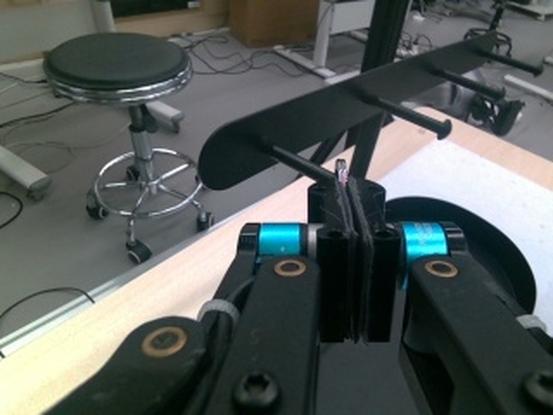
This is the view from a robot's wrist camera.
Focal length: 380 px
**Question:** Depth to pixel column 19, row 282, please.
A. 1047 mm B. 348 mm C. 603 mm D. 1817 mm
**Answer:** A. 1047 mm

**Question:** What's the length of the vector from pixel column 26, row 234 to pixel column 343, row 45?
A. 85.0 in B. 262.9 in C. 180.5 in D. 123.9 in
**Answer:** A. 85.0 in

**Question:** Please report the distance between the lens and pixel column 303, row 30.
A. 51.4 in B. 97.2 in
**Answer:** B. 97.2 in

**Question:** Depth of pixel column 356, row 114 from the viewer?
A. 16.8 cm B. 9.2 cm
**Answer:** A. 16.8 cm

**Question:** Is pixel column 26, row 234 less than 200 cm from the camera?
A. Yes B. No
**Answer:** A. Yes

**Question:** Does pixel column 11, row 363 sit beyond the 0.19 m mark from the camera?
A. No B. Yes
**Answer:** B. Yes

